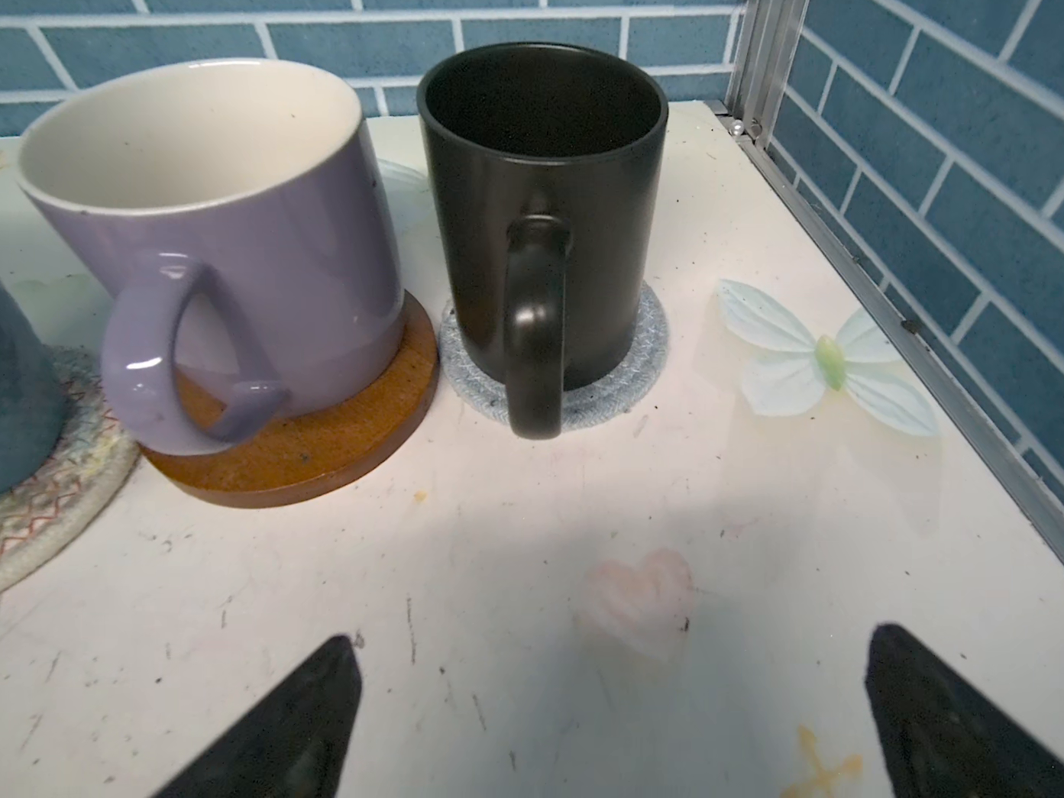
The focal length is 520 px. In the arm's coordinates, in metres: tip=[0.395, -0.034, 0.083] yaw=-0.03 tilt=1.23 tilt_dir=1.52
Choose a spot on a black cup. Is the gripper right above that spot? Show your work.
Black cup: pixel (541, 118)
Spot straight below the gripper: (590, 733)
Gap right in the image ≈ -0.028 m
Gap up in the image ≈ 0.180 m
Image right, in the arm's axes = (cos(yaw), sin(yaw)) = (cos(-0.03), sin(-0.03)) = (1.000, -0.030)
Image up, in the arm's axes = (-sin(yaw), cos(yaw)) = (0.030, 1.000)
Move = gap right * image right + gap up * image up = -0.028 * (1.000, -0.030) + 0.180 * (0.030, 1.000) = (-0.023, 0.181) m
Goal = tip + move = (0.395, -0.034) + (-0.023, 0.181) = (0.372, 0.147) m
Length of the move = sqrt((-0.023)^2 + 0.181^2) = 0.182 m
Lined up (within 0.02 m)? 0.182 >= 0.02, so no
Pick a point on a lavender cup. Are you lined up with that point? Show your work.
Lavender cup: pixel (199, 172)
Spot straight below the gripper: (590, 733)
Gap right in the image ≈ -0.147 m
Gap up in the image ≈ 0.141 m
Image right, in the arm's axes = (cos(yaw), sin(yaw)) = (cos(-0.03), sin(-0.03)) = (1.000, -0.030)
Image up, in the arm's axes = (-sin(yaw), cos(yaw)) = (0.030, 1.000)
Move = gap right * image right + gap up * image up = -0.147 * (1.000, -0.030) + 0.141 * (0.030, 1.000) = (-0.143, 0.145) m
Goal = tip + move = (0.395, -0.034) + (-0.143, 0.145) = (0.252, 0.111) m
Length of the move = sqrt((-0.143)^2 + 0.145^2) = 0.204 m
Lined up (within 0.02 m)? 0.204 >= 0.02, so no
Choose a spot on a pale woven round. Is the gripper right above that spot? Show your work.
Pale woven round: pixel (11, 532)
Spot straight below the gripper: (590, 733)
Gap right in the image ≈ -0.190 m
Gap up in the image ≈ 0.045 m
Image right, in the arm's axes = (cos(yaw), sin(yaw)) = (cos(-0.03), sin(-0.03)) = (1.000, -0.030)
Image up, in the arm's axes = (-sin(yaw), cos(yaw)) = (0.030, 1.000)
Move = gap right * image right + gap up * image up = -0.190 * (1.000, -0.030) + 0.045 * (0.030, 1.000) = (-0.189, 0.051) m
Goal = tip + move = (0.395, -0.034) + (-0.189, 0.051) = (0.206, 0.017) m
Length of the move = sqrt((-0.189)^2 + 0.051^2) = 0.196 m
Lined up (within 0.02 m)? 0.196 >= 0.02, so no
